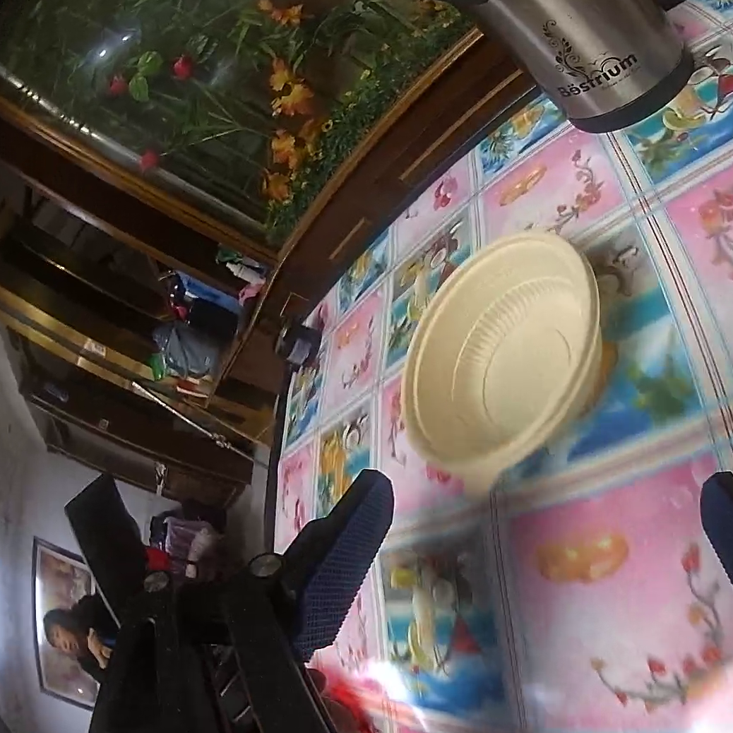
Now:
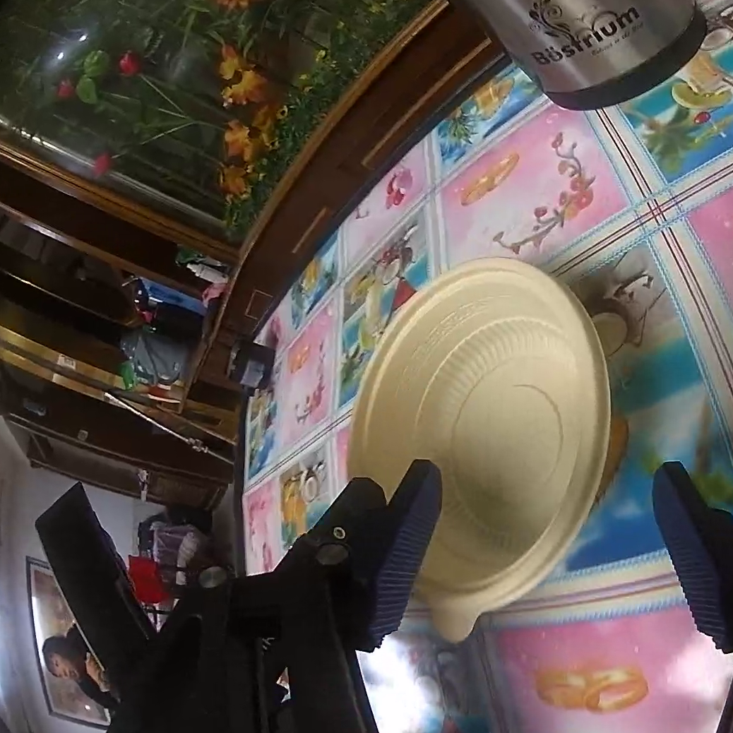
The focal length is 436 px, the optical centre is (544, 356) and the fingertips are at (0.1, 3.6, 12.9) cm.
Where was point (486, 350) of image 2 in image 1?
[516, 306]
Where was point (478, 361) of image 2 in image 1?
[509, 316]
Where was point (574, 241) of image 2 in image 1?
[585, 227]
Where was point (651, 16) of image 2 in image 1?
[648, 59]
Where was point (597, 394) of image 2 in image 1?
[594, 328]
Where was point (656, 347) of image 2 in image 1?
[639, 295]
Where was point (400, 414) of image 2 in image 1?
[443, 362]
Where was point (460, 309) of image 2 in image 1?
[496, 274]
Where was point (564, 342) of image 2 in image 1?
[574, 293]
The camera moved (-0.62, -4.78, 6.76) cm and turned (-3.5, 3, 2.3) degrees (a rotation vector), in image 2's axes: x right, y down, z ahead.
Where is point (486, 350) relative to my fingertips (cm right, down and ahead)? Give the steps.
Match in image 1: (516, 306)
Lens distortion: small
With the camera's turn undone = (516, 306) rotated by (3.5, -3, -2.3) degrees = (490, 280)
Parallax in y = 280 − 350 = -70 px
Pixels from centre = 280 − 356 = -76 px
Depth = (focal length × move down − pixels from centre × move ahead) ÷ parallax = (436 × (-4.78) − (-76) × 6.76) ÷ (-70) = (-2084.08 − (-513.76)) ÷ (-70) = -1570.32 ÷ (-70) = 22.4 cm
Right of the camera = (x − centre x) × depth ÷ focal length = (486 − 544) × 22.4 ÷ 436 = -3.0 cm
Down from the camera = (y − centre y) × depth ÷ focal length = (350 − 356) × 22.4 ÷ 436 = -0.3 cm
Offset = (right, down, depth) − fingertips = (-3.0, -0.3, 22.4) − (0.1, 3.6, 12.9) = (-3.1, -3.9, 9.5) cm
Between the fingers? no
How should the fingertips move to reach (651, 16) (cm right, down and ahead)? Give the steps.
Match in image 1: (648, 59)
Lens distortion: too large to triangulate
Estimated depth ≈ 18.2 cm
Right of the camera ≈ 5.9 cm
Down from the camera ≈ -18.8 cm
Offset = (right, down, depth) − fingertips = (5.9, -18.8, 18.2) − (0.1, 3.6, 12.9) = (5.8, -22.4, 5.3) cm
Between the fingers? no
